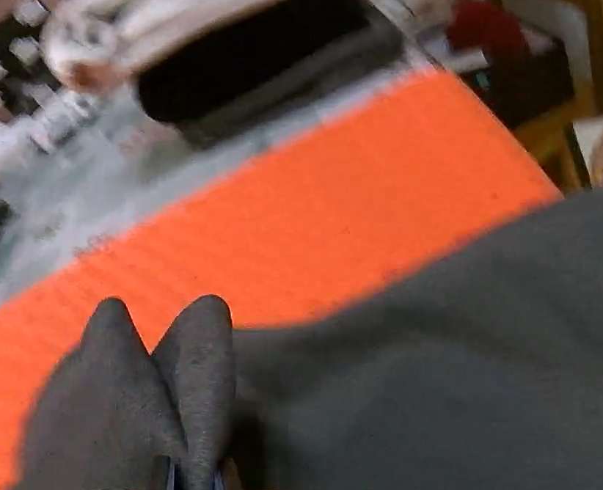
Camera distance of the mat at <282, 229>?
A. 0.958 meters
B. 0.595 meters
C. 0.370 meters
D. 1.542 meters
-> C.
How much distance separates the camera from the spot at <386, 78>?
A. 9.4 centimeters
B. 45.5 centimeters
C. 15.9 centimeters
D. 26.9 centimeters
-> B.
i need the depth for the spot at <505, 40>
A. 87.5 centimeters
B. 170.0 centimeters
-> A.
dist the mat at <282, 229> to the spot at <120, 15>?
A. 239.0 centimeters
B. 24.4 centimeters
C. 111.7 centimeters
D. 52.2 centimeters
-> B.
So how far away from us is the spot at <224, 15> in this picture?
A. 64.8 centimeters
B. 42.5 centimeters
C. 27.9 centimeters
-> B.
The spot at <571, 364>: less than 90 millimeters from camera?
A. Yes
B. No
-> B.
